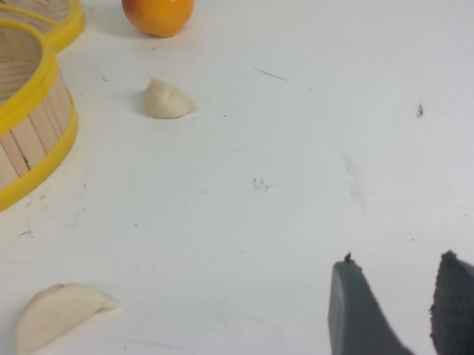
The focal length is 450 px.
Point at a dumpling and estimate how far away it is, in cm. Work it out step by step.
Location: (166, 99)
Opposite edges: (143, 93), (194, 111)
Size in the image = √((194 - 143)² + (111 - 93)²) = 54 px
Physical size ≈ 4.7 cm
Depth = focal length × physical size / size in the image = 450 × 4.7 / 54 = 39.2 cm
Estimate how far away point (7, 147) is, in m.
0.30
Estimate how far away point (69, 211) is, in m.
0.31
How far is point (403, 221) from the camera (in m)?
0.28
